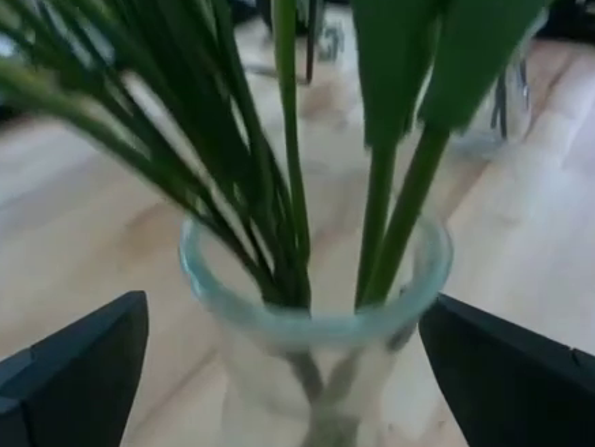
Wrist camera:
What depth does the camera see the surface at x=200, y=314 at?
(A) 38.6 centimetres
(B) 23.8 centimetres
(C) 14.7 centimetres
B
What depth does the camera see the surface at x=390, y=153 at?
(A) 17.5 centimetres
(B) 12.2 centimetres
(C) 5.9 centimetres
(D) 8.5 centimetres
D
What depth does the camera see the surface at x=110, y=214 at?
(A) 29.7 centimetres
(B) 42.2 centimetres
A
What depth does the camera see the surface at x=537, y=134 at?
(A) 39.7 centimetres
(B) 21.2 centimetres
A
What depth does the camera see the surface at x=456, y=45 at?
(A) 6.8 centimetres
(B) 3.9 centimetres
A
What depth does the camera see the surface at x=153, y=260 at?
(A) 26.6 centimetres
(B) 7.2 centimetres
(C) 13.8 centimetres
A
